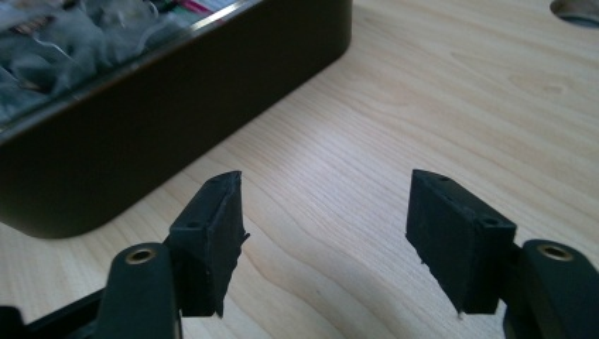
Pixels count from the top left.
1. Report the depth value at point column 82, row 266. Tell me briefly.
Relative to the camera, point column 82, row 266 sits at a depth of 146 millimetres.
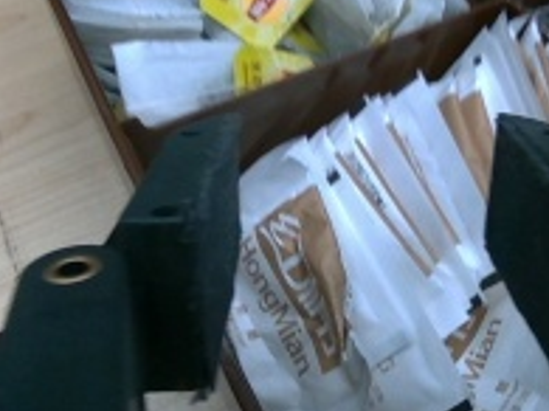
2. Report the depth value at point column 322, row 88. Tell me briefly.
Relative to the camera, point column 322, row 88 sits at a depth of 175 millimetres.
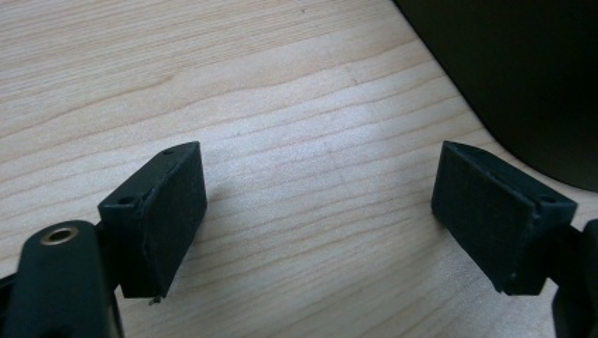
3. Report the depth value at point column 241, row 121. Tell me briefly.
Relative to the camera, point column 241, row 121 sits at a depth of 116 millimetres.
